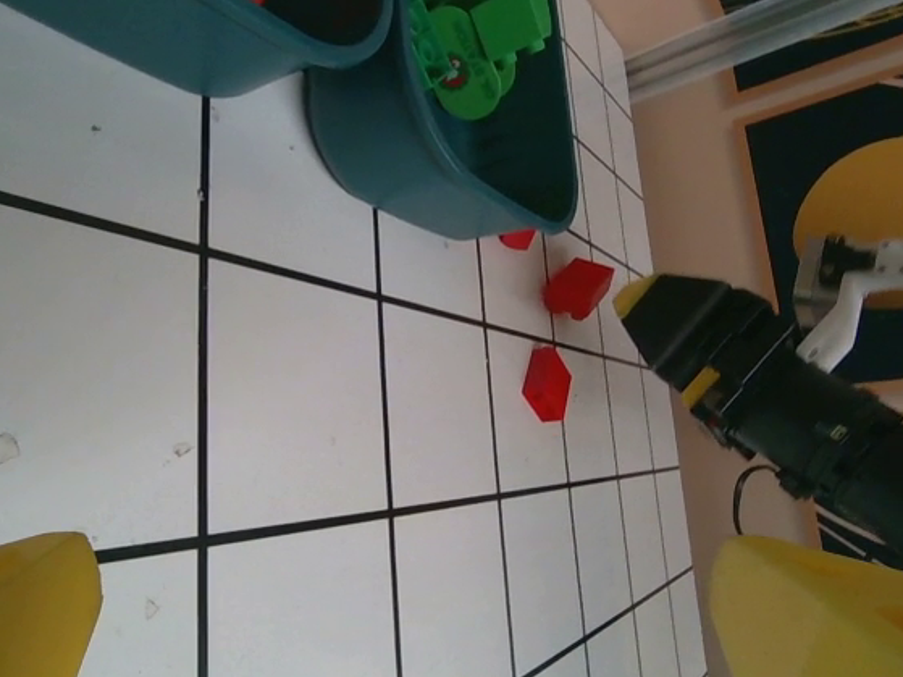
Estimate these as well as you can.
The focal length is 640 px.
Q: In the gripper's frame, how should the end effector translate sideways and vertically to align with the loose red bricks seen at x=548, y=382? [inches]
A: 3.8 inches right and 5.5 inches down.
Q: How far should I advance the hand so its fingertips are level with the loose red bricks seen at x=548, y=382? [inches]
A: 11.3 inches.
